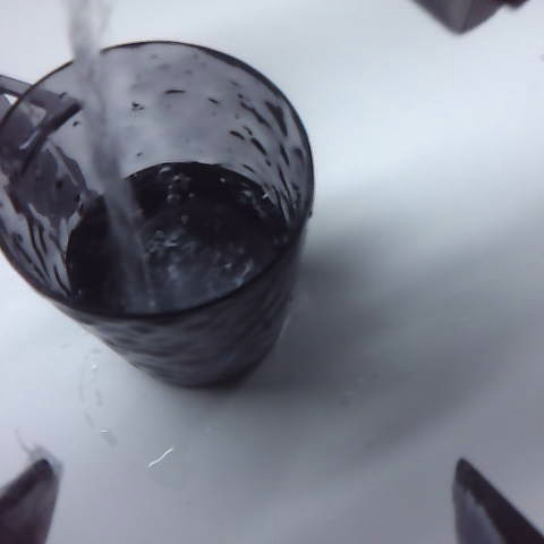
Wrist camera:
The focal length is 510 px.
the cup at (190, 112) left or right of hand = left
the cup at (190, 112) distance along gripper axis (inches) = 3.7
